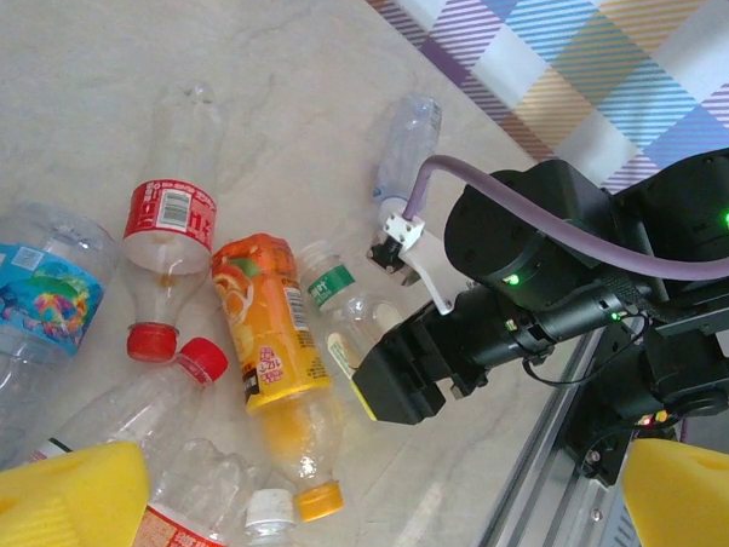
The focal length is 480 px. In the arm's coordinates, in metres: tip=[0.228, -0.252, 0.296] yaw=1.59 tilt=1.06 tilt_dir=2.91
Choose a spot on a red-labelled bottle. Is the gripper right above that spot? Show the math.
Red-labelled bottle: at (171, 225)
Where the gripper would land: (223, 541)
Gap right in the image ≈ -0.068 m
Gap up in the image ≈ 0.193 m
Image right, in the arm's axes = (cos(yaw), sin(yaw)) = (cos(1.59), sin(1.59)) = (-0.019, 1.000)
Image up, in the arm's axes = (-sin(yaw), cos(yaw)) = (-1.000, -0.019)
Move = gap right · image right + gap up · image up = -0.068 · (-0.019, 1.000) + 0.193 · (-1.000, -0.019) = (-0.192, -0.072) m
New position = tip + move = (0.228, -0.252) + (-0.192, -0.072) = (0.036, -0.324) m
Distance to move = √((-0.192)² + (-0.072)²) = 0.205 m
Lined up (within 0.02 m)? 0.205 ≥ 0.02, so no
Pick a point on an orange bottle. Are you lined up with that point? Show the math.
Orange bottle: at (273, 329)
Where the gripper would land: (223, 541)
Gap right in the image ≈ 0.013 m
Gap up in the image ≈ 0.131 m
Image right, in the arm's axes = (cos(yaw), sin(yaw)) = (cos(1.59), sin(1.59)) = (-0.019, 1.000)
Image up, in the arm's axes = (-sin(yaw), cos(yaw)) = (-1.000, -0.019)
Move = gap right · image right + gap up · image up = 0.013 · (-0.019, 1.000) + 0.131 · (-1.000, -0.019) = (-0.131, 0.011) m
New position = tip + move = (0.228, -0.252) + (-0.131, 0.011) = (0.097, -0.241) m
Distance to move = √((-0.131)² + 0.011²) = 0.131 m
Lined up (within 0.02 m)? 0.131 ≥ 0.02, so no
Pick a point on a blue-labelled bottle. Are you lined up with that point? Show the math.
Blue-labelled bottle: at (44, 286)
Where the gripper would land: (223, 541)
Gap right in the image ≈ -0.124 m
Gap up in the image ≈ 0.126 m
Image right, in the arm's axes = (cos(yaw), sin(yaw)) = (cos(1.59), sin(1.59)) = (-0.019, 1.000)
Image up, in the arm's axes = (-sin(yaw), cos(yaw)) = (-1.000, -0.019)
Move = gap right · image right + gap up · image up = -0.124 · (-0.019, 1.000) + 0.126 · (-1.000, -0.019) = (-0.124, -0.126) m
New position = tip + move = (0.228, -0.252) + (-0.124, -0.126) = (0.104, -0.378) m
Distance to move = √((-0.124)² + (-0.126)²) = 0.177 m
Lined up (within 0.02 m)? 0.177 ≥ 0.02, so no
